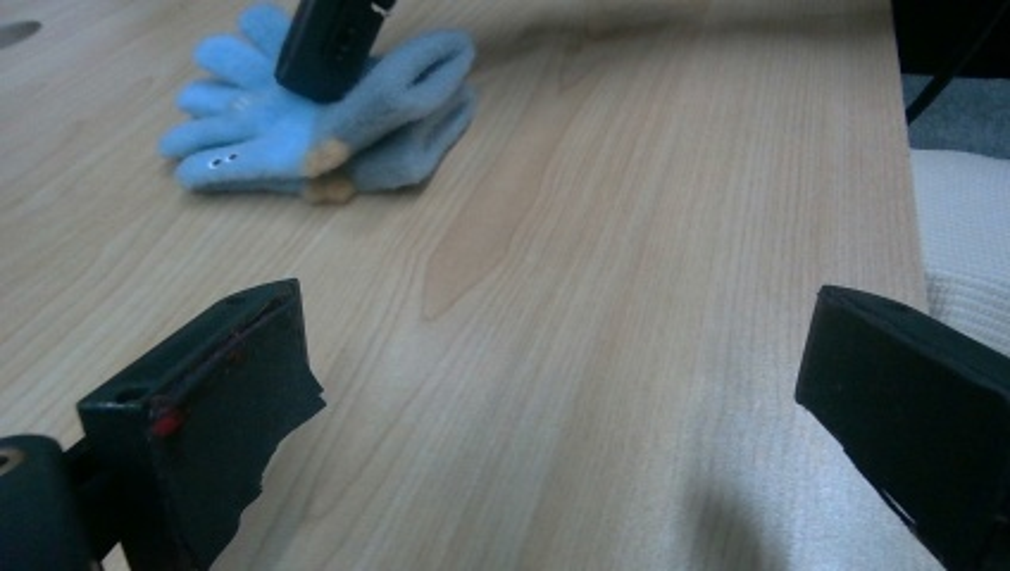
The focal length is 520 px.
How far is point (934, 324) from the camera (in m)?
0.07
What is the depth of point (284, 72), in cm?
18.7
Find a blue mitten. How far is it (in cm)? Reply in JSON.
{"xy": [265, 139], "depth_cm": 19.0}
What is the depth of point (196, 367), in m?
0.06
